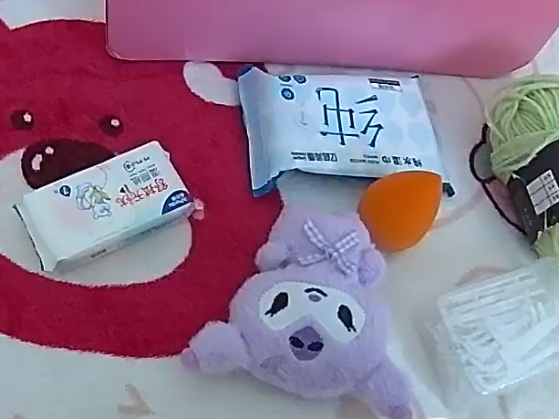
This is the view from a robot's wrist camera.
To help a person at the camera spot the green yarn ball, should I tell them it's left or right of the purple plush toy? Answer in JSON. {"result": "right"}
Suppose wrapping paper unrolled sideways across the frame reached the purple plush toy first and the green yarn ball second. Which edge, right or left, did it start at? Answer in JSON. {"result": "left"}
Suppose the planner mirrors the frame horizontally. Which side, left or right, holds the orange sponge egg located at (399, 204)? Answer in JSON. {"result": "left"}
